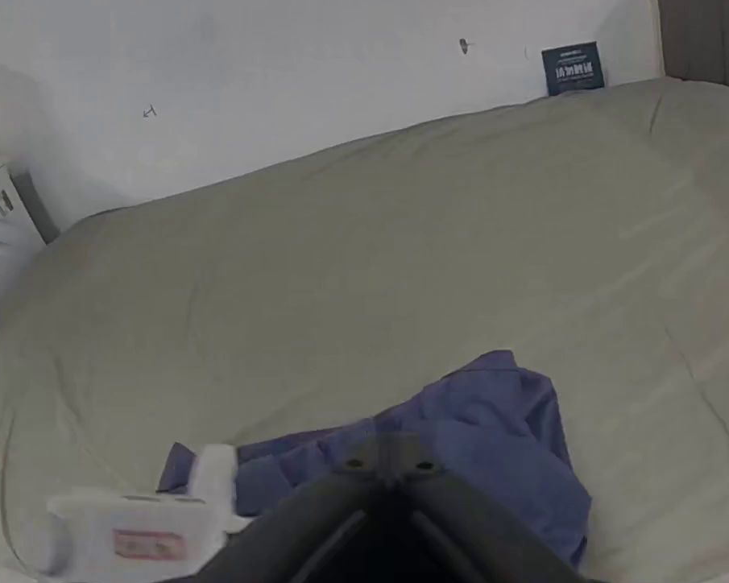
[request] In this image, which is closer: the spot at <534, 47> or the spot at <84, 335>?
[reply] spot at <84, 335>
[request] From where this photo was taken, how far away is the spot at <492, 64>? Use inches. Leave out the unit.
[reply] 45.1
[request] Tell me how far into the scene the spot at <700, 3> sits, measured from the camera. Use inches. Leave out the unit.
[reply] 28.7
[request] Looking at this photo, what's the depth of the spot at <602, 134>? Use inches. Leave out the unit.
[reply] 31.3
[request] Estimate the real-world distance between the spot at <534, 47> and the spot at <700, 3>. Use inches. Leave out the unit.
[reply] 19.3
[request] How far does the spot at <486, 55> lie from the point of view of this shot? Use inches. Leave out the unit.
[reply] 44.6
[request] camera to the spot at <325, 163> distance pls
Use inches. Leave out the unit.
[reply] 44.4
